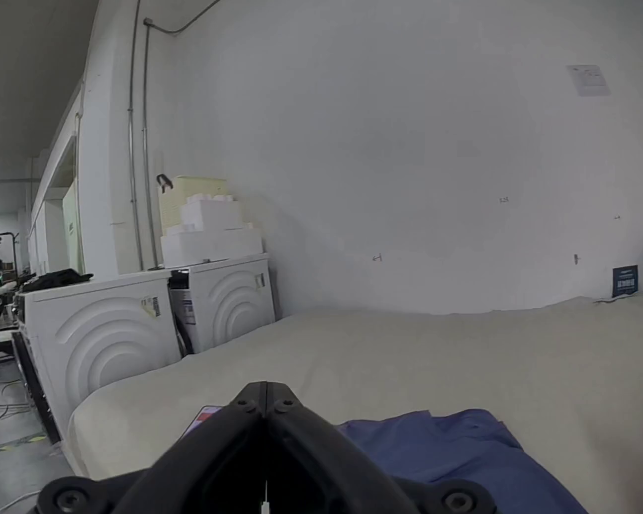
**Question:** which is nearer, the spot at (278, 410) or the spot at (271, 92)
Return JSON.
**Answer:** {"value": "spot at (278, 410)"}

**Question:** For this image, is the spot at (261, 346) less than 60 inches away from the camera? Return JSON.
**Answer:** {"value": true}

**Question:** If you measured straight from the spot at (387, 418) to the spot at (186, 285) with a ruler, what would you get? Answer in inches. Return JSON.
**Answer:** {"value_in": 36.4}

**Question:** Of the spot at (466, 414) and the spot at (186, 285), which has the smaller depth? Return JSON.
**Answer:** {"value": "spot at (466, 414)"}

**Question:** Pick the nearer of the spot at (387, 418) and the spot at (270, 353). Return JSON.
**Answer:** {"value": "spot at (387, 418)"}

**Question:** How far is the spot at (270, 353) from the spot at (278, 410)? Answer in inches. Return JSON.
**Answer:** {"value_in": 34.5}

